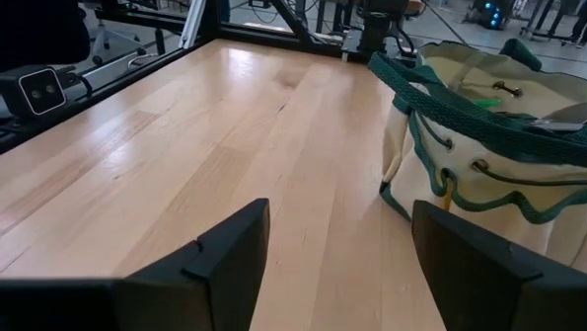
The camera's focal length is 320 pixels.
Checking alignment with the bag at pixel (531, 181): does the arm go left or right? Tell me briefly.
Going by the photo, right.
What is the forward (approach-axis) distance from the jaw tips to the bag at pixel (531, 181)? Tell me briefly.
Roughly 0.071m ahead of the tips.
